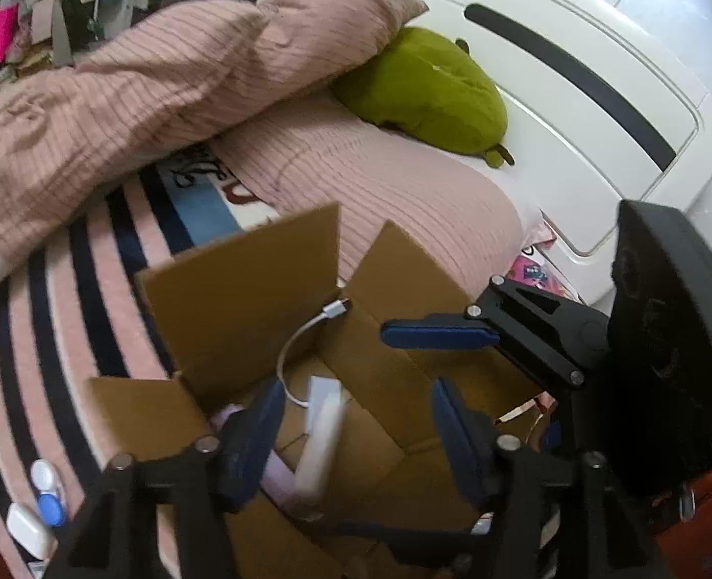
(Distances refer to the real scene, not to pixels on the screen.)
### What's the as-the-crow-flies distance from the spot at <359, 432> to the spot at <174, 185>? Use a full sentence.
In the real scene, the spot at <359, 432> and the spot at <174, 185> are separated by 0.406 metres, point to point.

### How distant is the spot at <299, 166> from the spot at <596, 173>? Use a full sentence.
Taking depth into account, the spot at <596, 173> and the spot at <299, 166> are 0.533 metres apart.

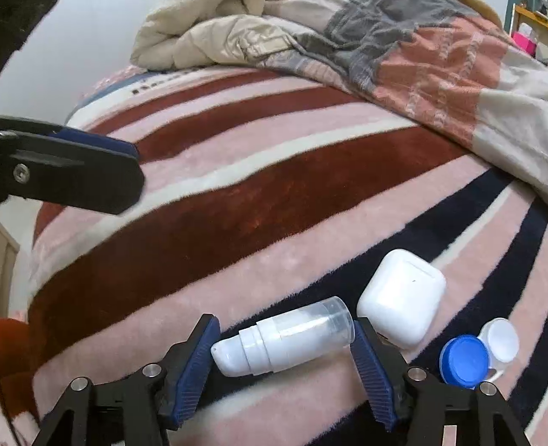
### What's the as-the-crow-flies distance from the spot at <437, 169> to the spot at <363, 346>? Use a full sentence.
In the real scene, the spot at <437, 169> and the spot at <363, 346> are separated by 0.205 metres, point to point.

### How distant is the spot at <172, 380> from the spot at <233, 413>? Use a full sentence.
Taking depth into account, the spot at <233, 413> and the spot at <172, 380> are 0.047 metres apart.

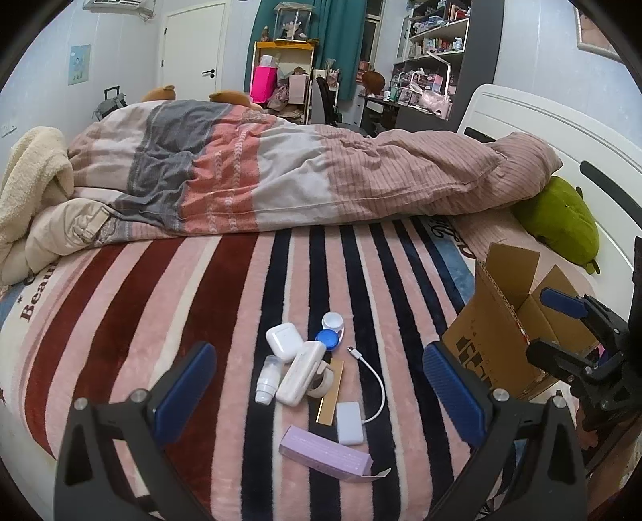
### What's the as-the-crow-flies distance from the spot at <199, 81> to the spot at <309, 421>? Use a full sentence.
In the real scene, the spot at <199, 81> and the spot at <309, 421> are separated by 3.271 metres, point to point.

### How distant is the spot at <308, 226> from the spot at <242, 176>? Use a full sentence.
Taking depth into account, the spot at <242, 176> and the spot at <308, 226> are 0.179 metres apart.

